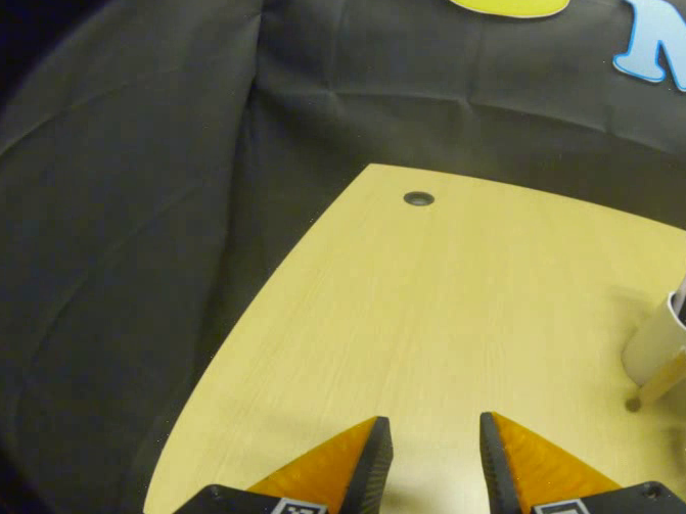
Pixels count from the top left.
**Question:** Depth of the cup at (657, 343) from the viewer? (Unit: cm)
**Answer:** 21.0 cm

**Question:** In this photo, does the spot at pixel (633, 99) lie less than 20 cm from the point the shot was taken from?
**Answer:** no

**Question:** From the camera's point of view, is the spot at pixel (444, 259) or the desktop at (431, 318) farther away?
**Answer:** the spot at pixel (444, 259)

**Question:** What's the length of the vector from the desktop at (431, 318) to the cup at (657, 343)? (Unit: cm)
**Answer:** 27.2 cm

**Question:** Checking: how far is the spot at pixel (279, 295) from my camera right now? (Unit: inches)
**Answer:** 17.2 in

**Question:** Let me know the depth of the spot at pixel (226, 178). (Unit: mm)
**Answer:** 903 mm

